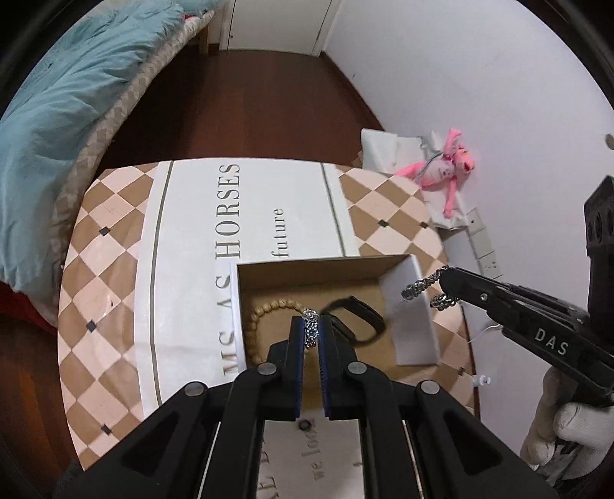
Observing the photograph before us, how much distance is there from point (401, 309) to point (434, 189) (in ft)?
2.403

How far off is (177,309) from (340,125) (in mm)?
1278

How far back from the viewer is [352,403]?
0.211 ft

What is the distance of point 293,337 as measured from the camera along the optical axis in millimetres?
99

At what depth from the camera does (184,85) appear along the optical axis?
1.008m

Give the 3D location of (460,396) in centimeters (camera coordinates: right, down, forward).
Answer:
(22.3, 19.9, 25.2)

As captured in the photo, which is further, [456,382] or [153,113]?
[153,113]

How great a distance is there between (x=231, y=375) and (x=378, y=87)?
148.1cm

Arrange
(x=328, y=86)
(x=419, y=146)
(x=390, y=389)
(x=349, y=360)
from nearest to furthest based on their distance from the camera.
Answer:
(x=390, y=389) → (x=349, y=360) → (x=419, y=146) → (x=328, y=86)

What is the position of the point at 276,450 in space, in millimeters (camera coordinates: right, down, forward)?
(-33, 192, 181)

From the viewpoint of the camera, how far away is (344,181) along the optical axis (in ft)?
1.110

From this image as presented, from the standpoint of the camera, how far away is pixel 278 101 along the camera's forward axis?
3.645ft

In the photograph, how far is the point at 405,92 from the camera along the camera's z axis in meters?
0.869

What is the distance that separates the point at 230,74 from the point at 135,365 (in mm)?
1711

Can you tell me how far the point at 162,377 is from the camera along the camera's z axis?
0.590ft

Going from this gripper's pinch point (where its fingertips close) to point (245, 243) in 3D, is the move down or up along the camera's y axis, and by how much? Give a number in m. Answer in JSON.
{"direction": "up", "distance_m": 0.055}

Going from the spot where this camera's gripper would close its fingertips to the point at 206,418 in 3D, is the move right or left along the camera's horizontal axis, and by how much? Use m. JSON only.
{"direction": "left", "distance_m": 0.031}

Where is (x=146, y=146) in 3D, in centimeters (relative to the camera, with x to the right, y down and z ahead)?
(-72.7, -51.1, 77.7)

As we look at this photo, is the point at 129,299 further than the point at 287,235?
No

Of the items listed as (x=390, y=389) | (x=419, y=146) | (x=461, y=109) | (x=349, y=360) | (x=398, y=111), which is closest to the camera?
(x=390, y=389)

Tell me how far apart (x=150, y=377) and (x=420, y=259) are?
0.374 metres

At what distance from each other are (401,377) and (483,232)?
729 millimetres

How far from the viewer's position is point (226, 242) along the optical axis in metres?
0.254

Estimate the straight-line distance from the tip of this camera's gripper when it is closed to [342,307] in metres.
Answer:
0.132

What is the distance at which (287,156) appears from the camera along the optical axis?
0.947 metres

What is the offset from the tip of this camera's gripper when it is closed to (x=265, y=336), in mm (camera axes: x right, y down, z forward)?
(-43, 40, 94)
